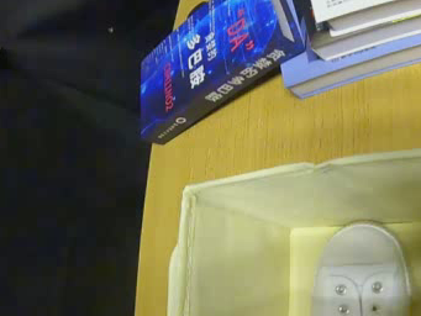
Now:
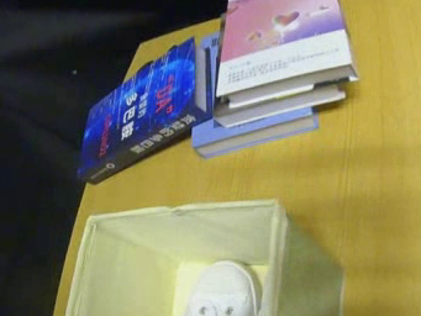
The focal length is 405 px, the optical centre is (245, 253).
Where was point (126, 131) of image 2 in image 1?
[196, 78]
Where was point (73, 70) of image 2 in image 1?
[109, 28]
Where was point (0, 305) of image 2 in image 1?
[70, 292]
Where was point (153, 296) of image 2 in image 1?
[272, 277]
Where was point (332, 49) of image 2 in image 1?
out of view
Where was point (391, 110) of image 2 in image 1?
out of view
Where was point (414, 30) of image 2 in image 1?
out of view
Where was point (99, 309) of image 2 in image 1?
[213, 305]
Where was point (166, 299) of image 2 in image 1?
[285, 277]
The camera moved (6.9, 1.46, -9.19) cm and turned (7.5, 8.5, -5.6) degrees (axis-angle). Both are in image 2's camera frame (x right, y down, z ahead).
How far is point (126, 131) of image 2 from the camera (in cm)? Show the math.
Match in image 1: (196, 78)
Lens distortion: too large to triangulate
Estimated depth ≈ 55.8 cm
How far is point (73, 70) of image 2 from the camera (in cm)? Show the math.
Match in image 1: (109, 28)
Lens distortion: too large to triangulate
Estimated depth ≈ 86.8 cm
